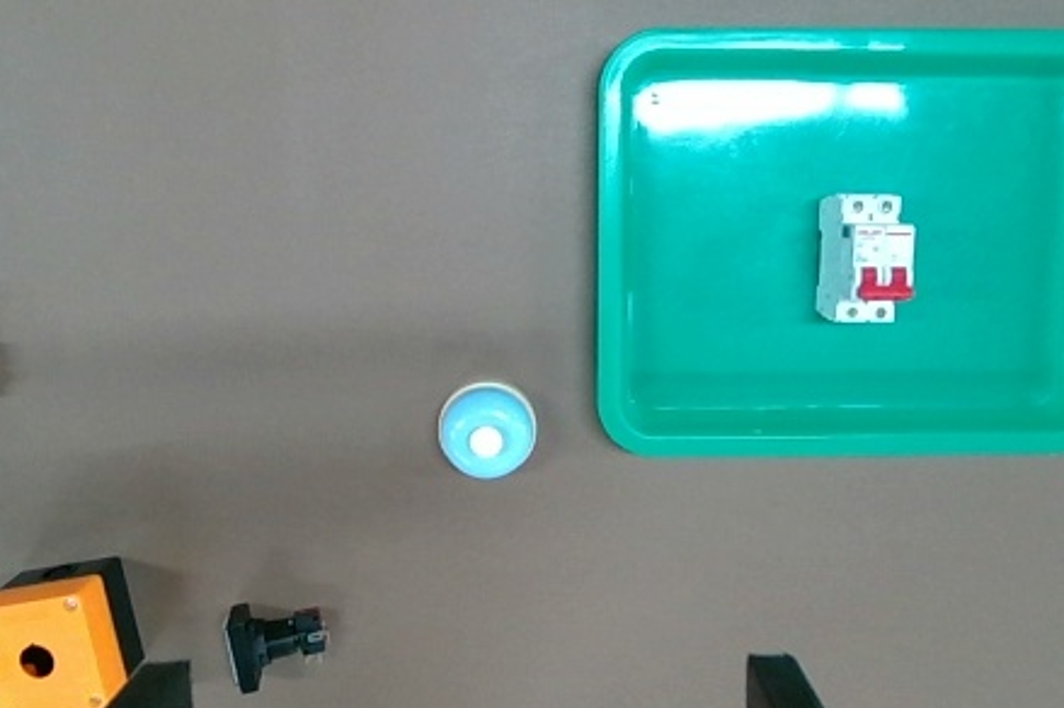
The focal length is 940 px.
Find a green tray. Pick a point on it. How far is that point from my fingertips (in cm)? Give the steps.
Where the fingertips would meet: pixel (470, 675), depth ~ 16.4 cm
Green tray: pixel (866, 47), depth ~ 56.3 cm
Ahead = object depth - fingertip depth = 56.3 - 16.4 = 39.9 cm
Right of the fingertips ~ 21.2 cm
Down from the fingertips ~ -23.2 cm
Distance = sqrt(ahead**2 + right**2 + down**2) = sqrt(39.9**2 + 21.2**2 + (-23.2)**2) = 50.8 cm
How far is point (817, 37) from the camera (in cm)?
56.1
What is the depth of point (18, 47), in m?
0.580
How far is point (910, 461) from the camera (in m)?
0.628
